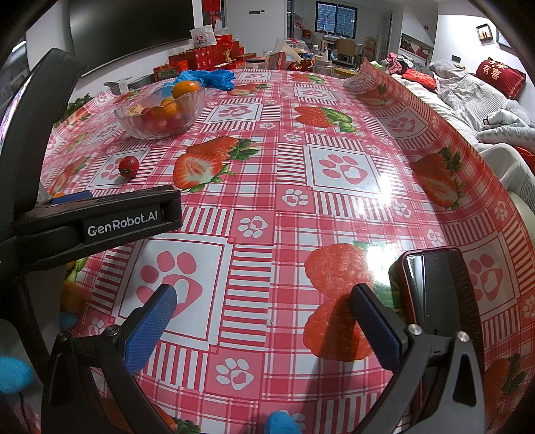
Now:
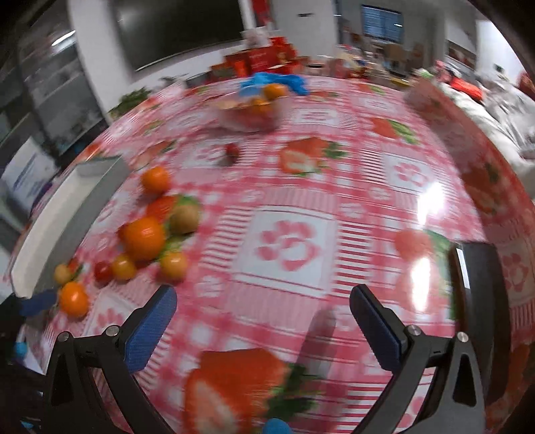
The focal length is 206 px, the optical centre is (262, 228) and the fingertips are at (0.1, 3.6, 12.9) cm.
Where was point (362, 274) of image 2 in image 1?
[257, 317]
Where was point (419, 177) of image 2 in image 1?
[354, 171]
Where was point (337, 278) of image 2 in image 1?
[226, 324]
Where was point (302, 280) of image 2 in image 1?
[182, 329]
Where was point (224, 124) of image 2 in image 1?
[131, 132]
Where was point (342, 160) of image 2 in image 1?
[251, 160]
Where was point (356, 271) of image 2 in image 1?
[250, 313]
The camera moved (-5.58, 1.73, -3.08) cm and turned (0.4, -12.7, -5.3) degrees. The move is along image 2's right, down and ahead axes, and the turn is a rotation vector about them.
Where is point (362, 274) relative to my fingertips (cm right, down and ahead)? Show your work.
Match in image 1: (257, 317)
Lens distortion: too large to triangulate
Depth ≈ 13.5 cm
Right of the camera ≈ 7.3 cm
Down from the camera ≈ 3.4 cm
From the fingertips = (right, down, depth) - fingertips = (7.3, 3.4, 13.5) - (0.1, 3.6, 12.9) = (7.2, -0.2, 0.6) cm
Is that point where the fingertips would close? no
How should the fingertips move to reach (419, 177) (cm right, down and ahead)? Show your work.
Match in image 1: (354, 171)
Lens distortion: too large to triangulate
Depth ≈ 18.5 cm
Right of the camera ≈ 18.6 cm
Down from the camera ≈ -6.1 cm
From the fingertips = (right, down, depth) - fingertips = (18.6, -6.1, 18.5) - (0.1, 3.6, 12.9) = (18.5, -9.7, 5.6) cm
Is that point where the fingertips would close? no
